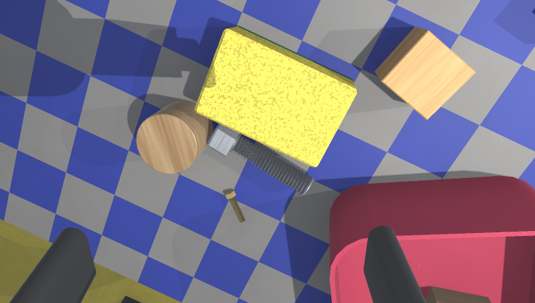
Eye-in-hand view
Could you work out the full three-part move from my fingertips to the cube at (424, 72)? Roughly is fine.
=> Right by 10 cm / up by 1 cm / forward by 14 cm
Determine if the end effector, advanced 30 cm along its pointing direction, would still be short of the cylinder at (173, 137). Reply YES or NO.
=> NO
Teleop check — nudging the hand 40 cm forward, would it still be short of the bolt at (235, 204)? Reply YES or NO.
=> NO
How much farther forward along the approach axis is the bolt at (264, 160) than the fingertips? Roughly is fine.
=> Around 17 cm
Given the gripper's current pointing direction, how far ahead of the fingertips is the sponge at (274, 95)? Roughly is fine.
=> Around 16 cm
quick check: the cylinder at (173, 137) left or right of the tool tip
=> Left
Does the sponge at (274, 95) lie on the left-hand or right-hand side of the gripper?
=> Right
